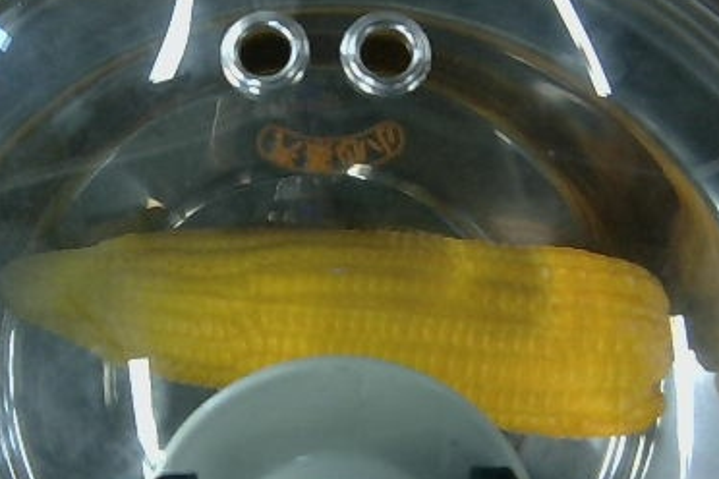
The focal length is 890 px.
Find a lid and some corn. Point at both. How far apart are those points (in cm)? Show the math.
Lid: at (306, 56), depth ≈ 21.0 cm
Corn: at (546, 335), depth ≈ 21.9 cm
Gap across the image ≈ 8.9 cm
Depth gap = 21.9 - 21.0 = 0.9 cm
Distance = sqrt(gap across the image^2 + depth gap^2) = sqrt(8.9^2 + 0.9^2) = 8.9 cm
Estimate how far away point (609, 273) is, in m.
0.23
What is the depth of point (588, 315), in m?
0.22
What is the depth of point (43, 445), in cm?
24.0
